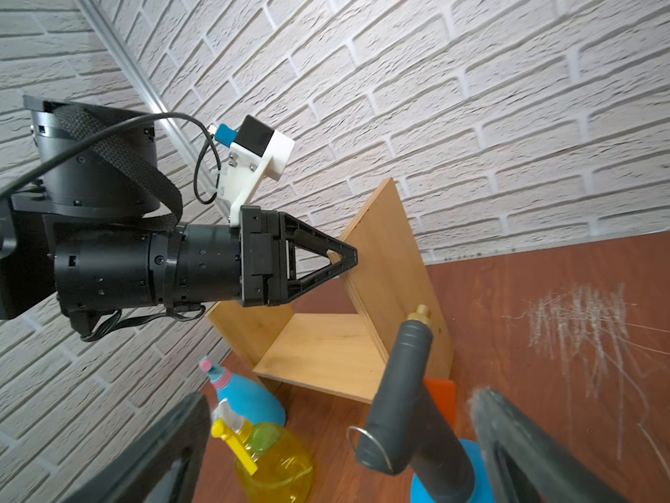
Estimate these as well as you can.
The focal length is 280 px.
[INFO] how much farther the spot at (348, 77) is than the spot at (627, 273): 16.6 centimetres
[INFO] distance from camera to the spot at (510, 171): 53.9 centimetres
[INFO] the spot at (397, 298) vs the spot at (574, 320) farther: the spot at (574, 320)
[INFO] depth of the spot at (525, 261): 54.1 centimetres
